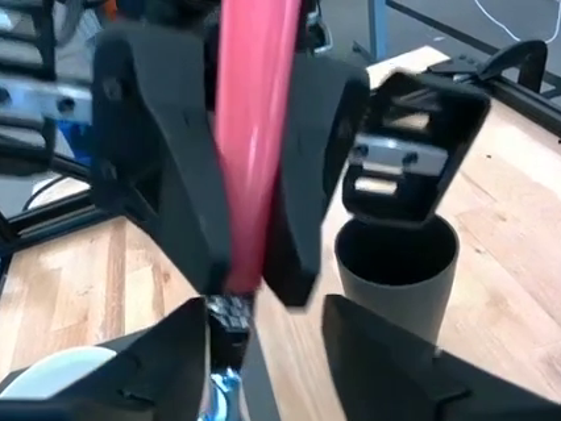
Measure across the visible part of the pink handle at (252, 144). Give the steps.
Real span ≈ 1.5 cm
Opposite edges: (215, 141), (280, 148)
Span in the image = √((280 − 215)² + (148 − 141)²) = 65 px
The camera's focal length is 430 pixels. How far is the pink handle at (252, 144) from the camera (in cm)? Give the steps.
Distance from the camera = focal length × real span ÷ span in the image = 430 × 1.5 ÷ 65 = 9.9 cm
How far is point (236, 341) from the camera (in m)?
0.097
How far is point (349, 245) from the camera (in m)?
0.308
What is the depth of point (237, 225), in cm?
9.5
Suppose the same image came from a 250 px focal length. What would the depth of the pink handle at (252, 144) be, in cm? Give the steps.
Distance from the camera = focal length × real span ÷ span in the image = 250 × 1.5 ÷ 65 = 5.8 cm
